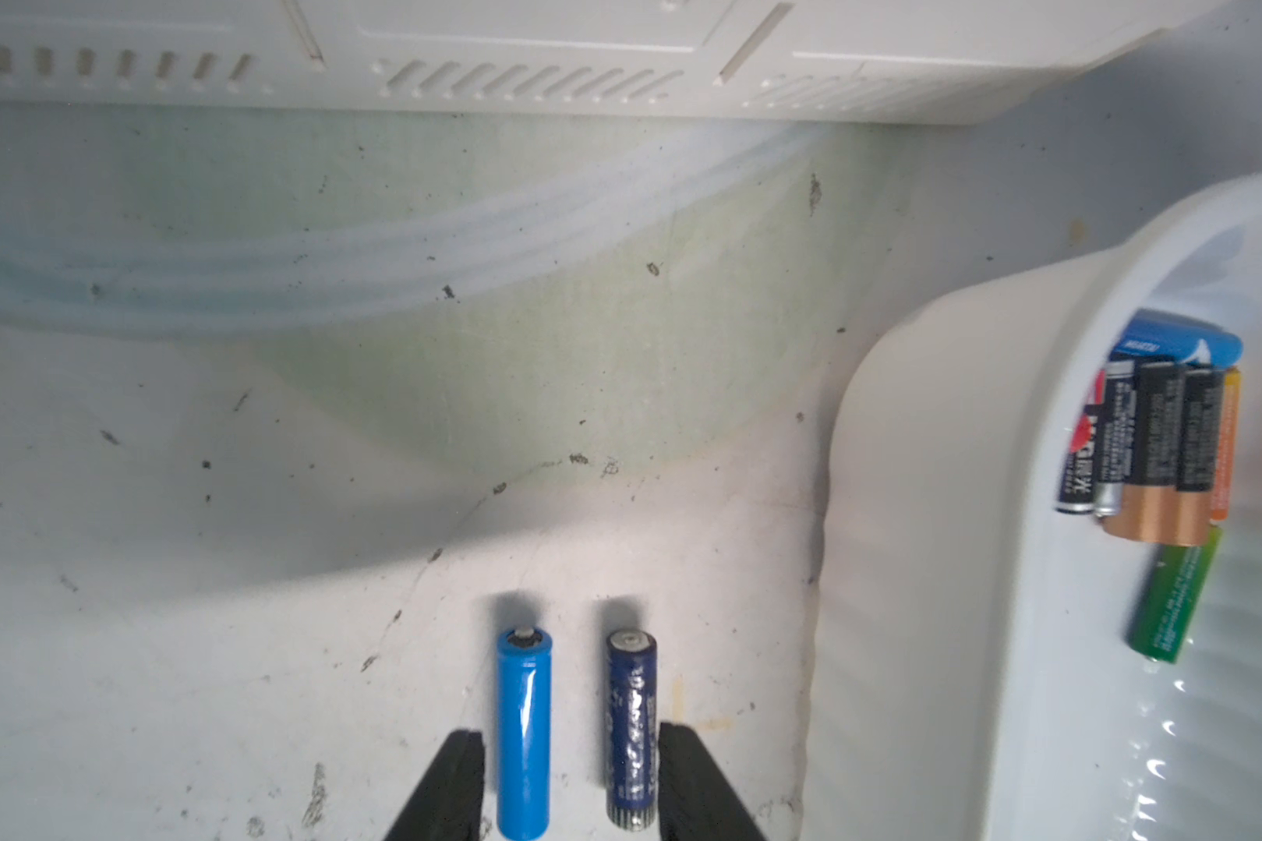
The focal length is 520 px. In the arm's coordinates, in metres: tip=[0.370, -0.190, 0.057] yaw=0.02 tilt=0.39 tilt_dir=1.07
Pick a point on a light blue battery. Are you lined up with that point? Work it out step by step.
Light blue battery: pixel (526, 644)
Where the gripper would land: (542, 629)
Error right in the image ≈ -0.004 m
Error up in the image ≈ -0.002 m
Image right, in the arm's axes = (cos(yaw), sin(yaw)) = (cos(0.02), sin(0.02)) = (1.000, 0.020)
Image up, in the arm's axes = (-sin(yaw), cos(yaw)) = (-0.020, 1.000)
Move = error right × image right + error up × image up = -0.004 × (1.000, 0.020) + (-0.002) × (-0.020, 1.000) = (-0.004, -0.002) m
New position = tip + move = (0.370, -0.190) + (-0.004, -0.002) = (0.366, -0.192) m
Length of the move = √((-0.004)² + (-0.002)²) = 0.004 m
Lined up (within 0.02 m)? 0.004 < 0.02, so yes
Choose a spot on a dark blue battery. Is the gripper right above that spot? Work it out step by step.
Dark blue battery: pixel (630, 644)
Where the gripper would land: (542, 629)
Error right in the image ≈ 0.022 m
Error up in the image ≈ -0.005 m
Image right, in the arm's axes = (cos(yaw), sin(yaw)) = (cos(0.02), sin(0.02)) = (1.000, 0.020)
Image up, in the arm's axes = (-sin(yaw), cos(yaw)) = (-0.020, 1.000)
Move = error right × image right + error up × image up = 0.022 × (1.000, 0.020) + (-0.005) × (-0.020, 1.000) = (0.022, -0.005) m
New position = tip + move = (0.370, -0.190) + (0.022, -0.005) = (0.392, -0.195) m
Length of the move = √(0.022² + (-0.005)²) = 0.023 m
Lined up (within 0.02 m)? 0.023 ≥ 0.02, so no
